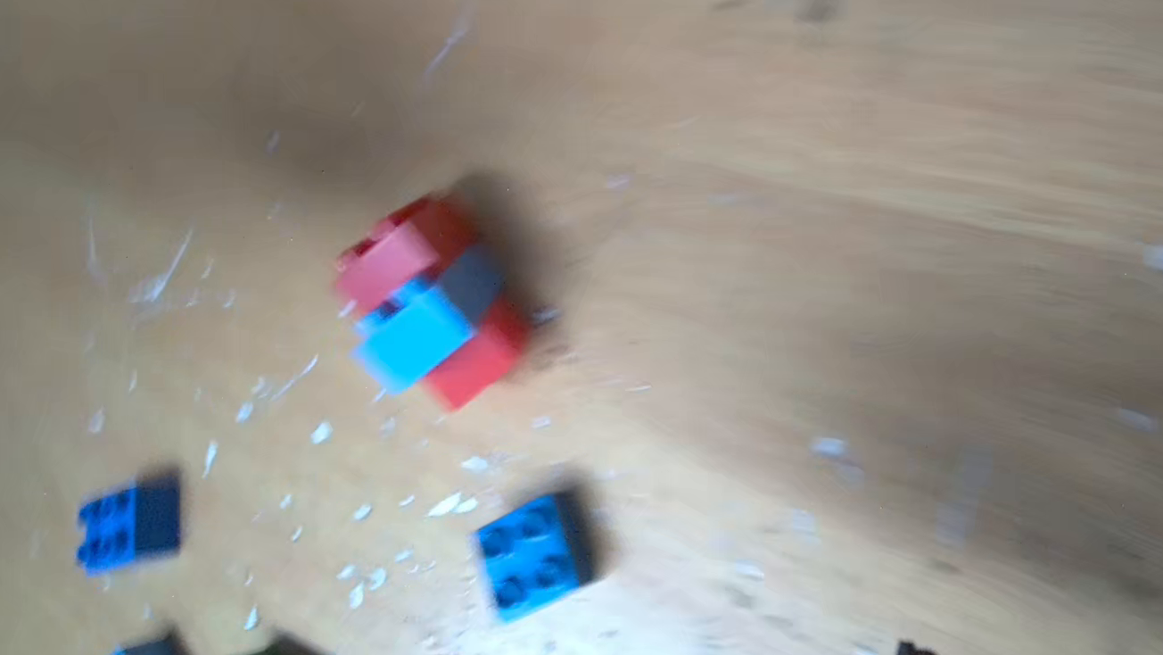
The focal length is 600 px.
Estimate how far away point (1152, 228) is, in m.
0.177
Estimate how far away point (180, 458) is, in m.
0.290
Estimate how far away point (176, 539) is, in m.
0.280
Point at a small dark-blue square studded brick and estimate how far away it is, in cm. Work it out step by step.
Location: (534, 546)
Edges: (486, 571), (587, 540)
Size in the image = √((587 - 486)² + (571 - 540)²) = 106 px
Real size ≈ 3.6 cm
Depth = focal length · real size / size in the image = 600 · 3.6 / 106 = 20.4 cm
